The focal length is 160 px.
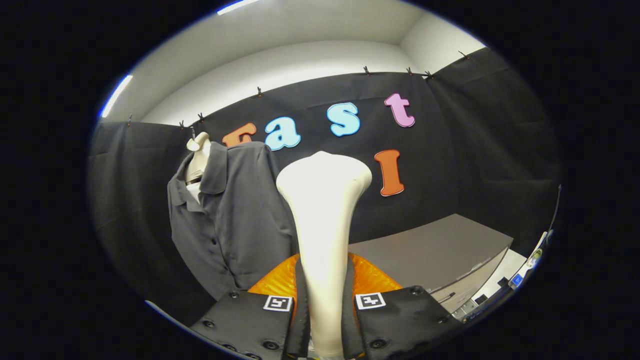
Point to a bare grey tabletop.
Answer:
(439, 245)

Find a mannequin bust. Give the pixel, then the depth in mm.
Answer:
(197, 154), 346 mm

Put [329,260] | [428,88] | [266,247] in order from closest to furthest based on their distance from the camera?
[329,260] → [266,247] → [428,88]

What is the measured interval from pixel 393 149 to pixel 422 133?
0.928ft

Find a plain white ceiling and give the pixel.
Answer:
(293, 25)

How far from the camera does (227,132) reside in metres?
1.01

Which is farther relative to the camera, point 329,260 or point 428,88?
point 428,88

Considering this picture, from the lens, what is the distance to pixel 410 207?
98.6cm

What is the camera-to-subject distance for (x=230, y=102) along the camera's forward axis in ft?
3.31

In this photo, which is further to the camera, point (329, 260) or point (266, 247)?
point (266, 247)

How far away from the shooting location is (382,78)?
90.5cm

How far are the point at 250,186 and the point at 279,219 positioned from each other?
10.4 cm

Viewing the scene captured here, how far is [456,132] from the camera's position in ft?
2.61

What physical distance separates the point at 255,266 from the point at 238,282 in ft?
0.38

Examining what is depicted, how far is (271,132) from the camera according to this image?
3.298ft

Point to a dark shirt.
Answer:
[235,215]

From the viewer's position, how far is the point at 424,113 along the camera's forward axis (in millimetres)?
899

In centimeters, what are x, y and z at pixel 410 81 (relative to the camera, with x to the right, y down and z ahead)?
(67.9, -91.7, 88.1)

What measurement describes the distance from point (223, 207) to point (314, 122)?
855mm

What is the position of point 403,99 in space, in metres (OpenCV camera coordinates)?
(0.572, -0.688, 0.909)

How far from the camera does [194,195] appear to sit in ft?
1.08
